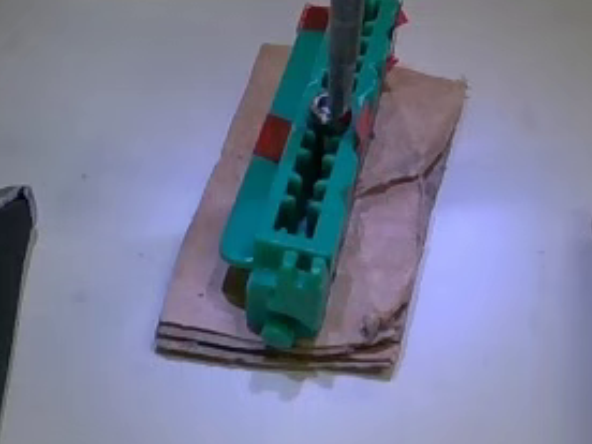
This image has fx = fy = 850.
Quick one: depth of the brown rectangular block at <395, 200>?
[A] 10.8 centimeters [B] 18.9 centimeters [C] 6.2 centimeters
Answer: A
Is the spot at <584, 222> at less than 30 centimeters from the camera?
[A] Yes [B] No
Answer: A
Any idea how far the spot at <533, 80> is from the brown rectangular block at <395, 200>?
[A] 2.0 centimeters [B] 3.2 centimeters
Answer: B
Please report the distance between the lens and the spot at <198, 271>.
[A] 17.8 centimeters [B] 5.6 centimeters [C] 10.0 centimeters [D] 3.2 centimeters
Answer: C
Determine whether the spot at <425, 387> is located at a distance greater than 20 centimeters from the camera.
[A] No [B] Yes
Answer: A
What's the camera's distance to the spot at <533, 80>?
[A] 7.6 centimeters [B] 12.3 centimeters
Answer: B
